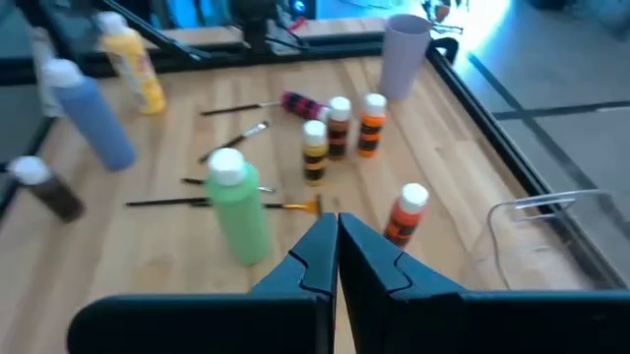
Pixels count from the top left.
Q1. Between the spot at (x=273, y=244) and the spot at (x=265, y=267), what's the distance? (in millimeters) Format: JSON
A1. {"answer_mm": 33}

Q2. Tell me the distance from the camera to the spot at (x=31, y=183). (in millimeters) Format: JSON
A2. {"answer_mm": 363}

Q3. what depth is the spot at (x=273, y=244) at
(in millimeters) Format: JSON
A3. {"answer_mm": 406}

Q4. how far away is the spot at (x=59, y=296) from the camera in this shot
(in millimeters) Format: JSON
A4. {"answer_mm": 359}

Q5. Is the spot at (x=265, y=267) or the spot at (x=39, y=120) the nearer one? Format: JSON
A5. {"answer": "spot at (x=265, y=267)"}

Q6. Say the depth of the spot at (x=251, y=280). (in millimeters) Format: JSON
A6. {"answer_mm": 375}

Q7. Using depth, how far is the spot at (x=31, y=183) from the spot at (x=59, y=296)? (in millimeters) Format: JSON
A7. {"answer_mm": 133}

Q8. Give me the direct distance from the spot at (x=39, y=120) to the spot at (x=251, y=280). (in millimeters) Format: JSON
A8. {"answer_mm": 496}

